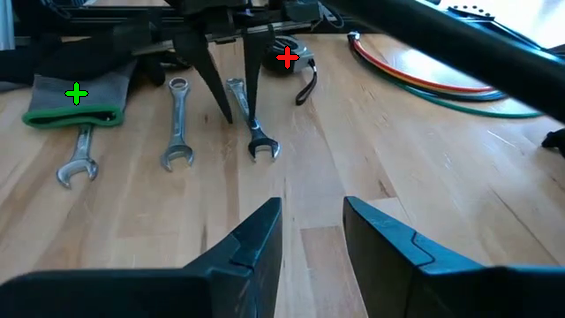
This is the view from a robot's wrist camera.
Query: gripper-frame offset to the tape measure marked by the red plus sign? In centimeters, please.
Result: left 1.1, then up 5.0, then forward 27.4
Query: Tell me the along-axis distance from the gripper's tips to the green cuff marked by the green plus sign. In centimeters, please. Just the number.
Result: 18.7
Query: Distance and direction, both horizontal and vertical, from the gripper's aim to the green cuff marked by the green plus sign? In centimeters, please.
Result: left 21.9, then up 1.9
